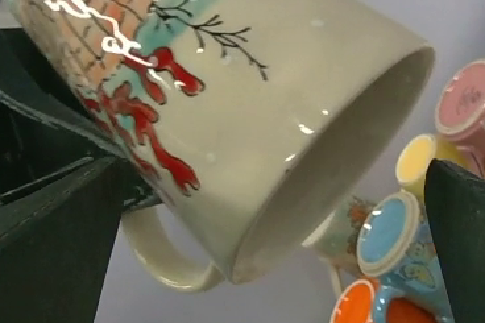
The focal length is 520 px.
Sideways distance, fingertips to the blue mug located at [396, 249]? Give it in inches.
Right: 3.7 inches.

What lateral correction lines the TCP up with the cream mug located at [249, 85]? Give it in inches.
Left: 0.2 inches.

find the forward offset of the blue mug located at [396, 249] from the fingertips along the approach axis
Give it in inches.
4.1 inches.

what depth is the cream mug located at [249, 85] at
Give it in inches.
4.5 inches.

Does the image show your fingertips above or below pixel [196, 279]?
Above.

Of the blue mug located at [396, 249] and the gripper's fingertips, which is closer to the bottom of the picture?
The blue mug located at [396, 249].

